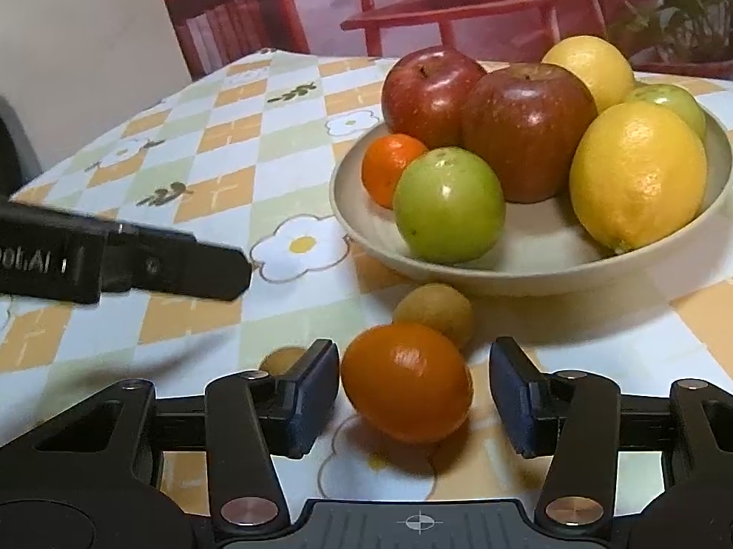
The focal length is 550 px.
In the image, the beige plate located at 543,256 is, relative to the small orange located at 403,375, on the right.
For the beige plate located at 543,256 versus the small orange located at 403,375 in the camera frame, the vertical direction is up.
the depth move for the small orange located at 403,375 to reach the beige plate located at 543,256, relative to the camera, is farther
